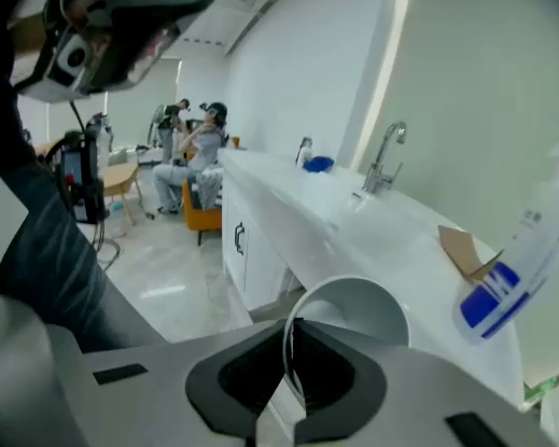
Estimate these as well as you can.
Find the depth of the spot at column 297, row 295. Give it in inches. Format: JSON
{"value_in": 14.3}

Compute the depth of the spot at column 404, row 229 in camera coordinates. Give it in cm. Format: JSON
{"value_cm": 37.2}

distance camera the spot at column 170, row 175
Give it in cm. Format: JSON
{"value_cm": 142.4}

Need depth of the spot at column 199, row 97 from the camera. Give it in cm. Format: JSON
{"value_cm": 307.2}

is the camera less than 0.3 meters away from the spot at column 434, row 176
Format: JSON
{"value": false}

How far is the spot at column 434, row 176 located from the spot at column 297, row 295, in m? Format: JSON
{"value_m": 0.741}

